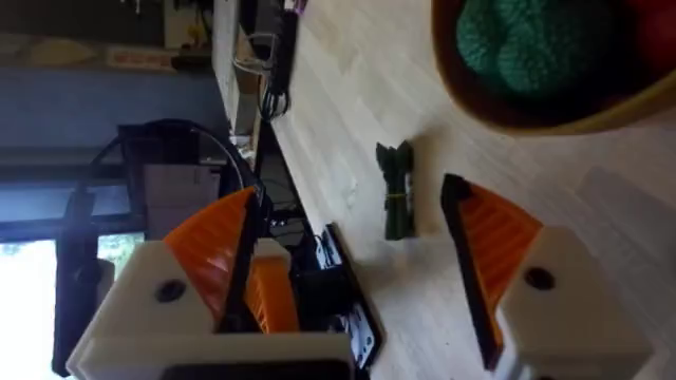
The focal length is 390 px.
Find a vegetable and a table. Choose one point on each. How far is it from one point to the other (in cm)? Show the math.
Vegetable: at (396, 190), depth ≈ 40.2 cm
Table: at (349, 96), depth ≈ 54.9 cm
Offset across the image ≈ 14.0 cm
Depth offset = 54.9 − 40.2 = 14.7 cm
Total distance = √(offset across the image² + depth offset²) = √(14.0² + 14.7²) = 20.3 cm
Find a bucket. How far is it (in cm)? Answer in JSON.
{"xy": [592, 121], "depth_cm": 13.0}
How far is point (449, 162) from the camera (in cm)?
35.1
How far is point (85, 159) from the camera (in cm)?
263.3
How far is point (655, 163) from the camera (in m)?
0.203
